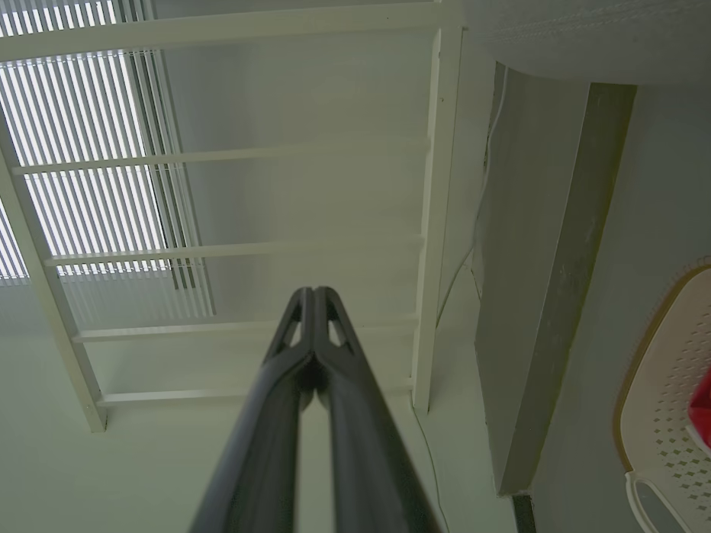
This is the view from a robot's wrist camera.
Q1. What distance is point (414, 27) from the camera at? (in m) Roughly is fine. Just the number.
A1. 0.63

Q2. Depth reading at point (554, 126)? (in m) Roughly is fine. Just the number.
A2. 0.66

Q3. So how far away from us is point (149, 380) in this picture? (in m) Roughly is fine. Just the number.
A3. 0.95

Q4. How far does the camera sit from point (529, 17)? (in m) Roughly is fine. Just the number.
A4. 0.27

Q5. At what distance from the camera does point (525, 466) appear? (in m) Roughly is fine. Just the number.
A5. 0.90

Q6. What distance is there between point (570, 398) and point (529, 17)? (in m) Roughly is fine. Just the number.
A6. 0.73

